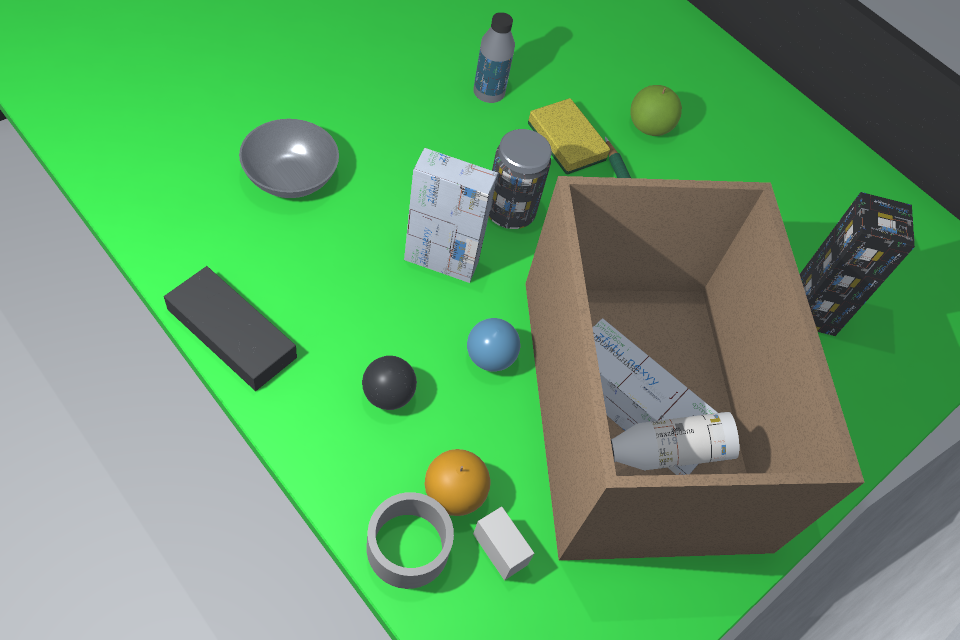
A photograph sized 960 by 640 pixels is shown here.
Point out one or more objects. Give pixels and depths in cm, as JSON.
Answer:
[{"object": "jar", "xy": [519, 178], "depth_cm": 118.2}]

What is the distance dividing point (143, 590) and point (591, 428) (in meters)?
1.113

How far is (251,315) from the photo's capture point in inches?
43.81

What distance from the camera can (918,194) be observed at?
142.1 centimetres

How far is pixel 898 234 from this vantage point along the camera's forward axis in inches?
42.72

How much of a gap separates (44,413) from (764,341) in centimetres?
141.7

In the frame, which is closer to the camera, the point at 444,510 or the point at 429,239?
the point at 444,510

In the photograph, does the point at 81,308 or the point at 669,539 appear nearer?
the point at 669,539

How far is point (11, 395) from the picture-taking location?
1.819 metres

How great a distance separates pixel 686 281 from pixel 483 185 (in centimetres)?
33.8

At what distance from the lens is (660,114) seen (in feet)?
4.453

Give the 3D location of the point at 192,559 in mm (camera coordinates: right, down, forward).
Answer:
(-535, 446, 1695)

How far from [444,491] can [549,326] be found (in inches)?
9.26

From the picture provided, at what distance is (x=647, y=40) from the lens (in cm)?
153.2

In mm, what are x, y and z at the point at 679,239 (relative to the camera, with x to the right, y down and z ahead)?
(252, -102, 1151)

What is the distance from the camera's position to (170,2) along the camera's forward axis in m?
1.431

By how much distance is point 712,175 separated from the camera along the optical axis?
1385 millimetres
